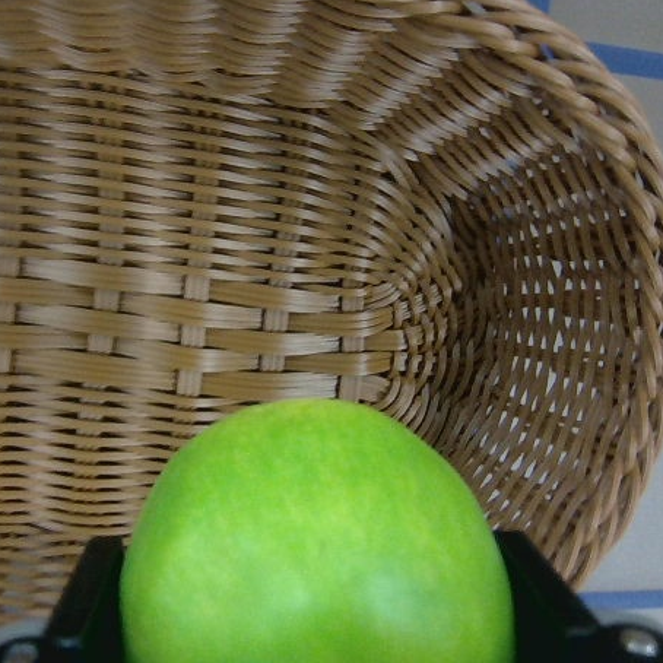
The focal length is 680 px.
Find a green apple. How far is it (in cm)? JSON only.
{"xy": [305, 532], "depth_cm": 13.1}
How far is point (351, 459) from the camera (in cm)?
14.2
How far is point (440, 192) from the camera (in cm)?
25.9
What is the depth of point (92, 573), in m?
0.132
